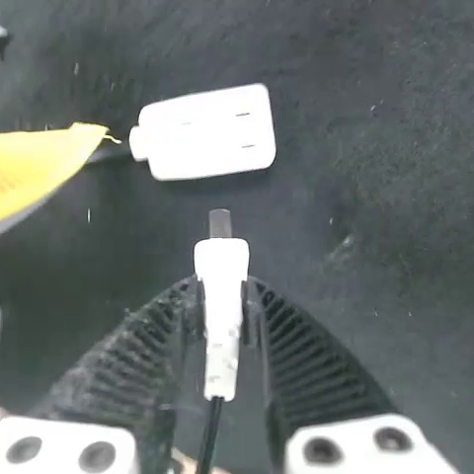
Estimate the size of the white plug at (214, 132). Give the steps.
True size ≈ 5.6 cm
Opposite edges: (130, 146), (273, 124)
Size in the image = √((273 - 130)² + (146 - 124)²) = 145 px
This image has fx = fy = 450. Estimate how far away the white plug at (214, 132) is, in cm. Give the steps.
Depth = focal length × true size / size in the image = 450 × 5.6 / 145 = 17.4 cm
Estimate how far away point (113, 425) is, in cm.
8.0
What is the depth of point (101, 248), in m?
0.20
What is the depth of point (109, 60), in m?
0.17
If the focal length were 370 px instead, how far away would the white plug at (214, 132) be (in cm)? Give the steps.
Depth = focal length × true size / size in the image = 370 × 5.6 / 145 = 14.3 cm
